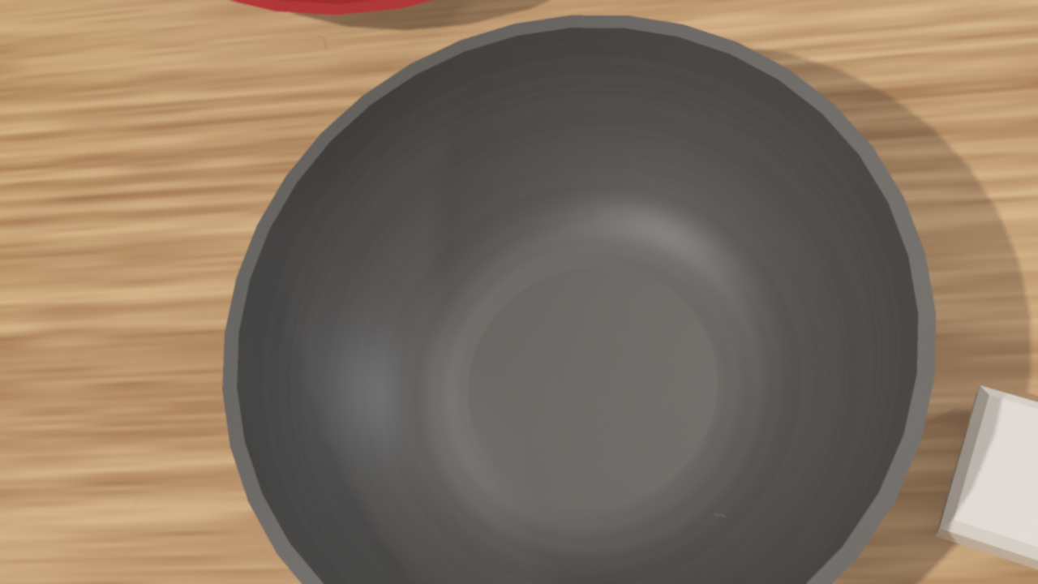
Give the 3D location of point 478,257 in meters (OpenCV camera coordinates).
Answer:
(-0.009, -0.008, 0.294)

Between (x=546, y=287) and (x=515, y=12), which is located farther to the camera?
(x=515, y=12)

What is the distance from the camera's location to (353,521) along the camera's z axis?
261 mm

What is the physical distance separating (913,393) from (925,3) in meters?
0.115

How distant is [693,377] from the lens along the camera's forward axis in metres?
0.278

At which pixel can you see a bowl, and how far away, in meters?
(581, 322), 0.287 meters

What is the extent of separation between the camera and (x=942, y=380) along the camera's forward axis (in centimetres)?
27.1

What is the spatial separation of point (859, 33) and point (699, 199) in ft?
0.197

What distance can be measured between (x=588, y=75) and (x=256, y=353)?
0.090 meters

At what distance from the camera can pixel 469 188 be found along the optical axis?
0.291 metres

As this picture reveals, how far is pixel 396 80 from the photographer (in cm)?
27.3

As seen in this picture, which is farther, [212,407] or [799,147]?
[212,407]

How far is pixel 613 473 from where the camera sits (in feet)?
0.898

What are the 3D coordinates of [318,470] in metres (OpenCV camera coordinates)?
(-0.040, 0.036, 0.264)

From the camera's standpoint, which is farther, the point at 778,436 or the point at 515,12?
the point at 515,12

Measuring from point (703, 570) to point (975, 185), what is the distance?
0.345 feet

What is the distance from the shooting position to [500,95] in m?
0.281

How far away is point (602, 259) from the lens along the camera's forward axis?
0.955 ft
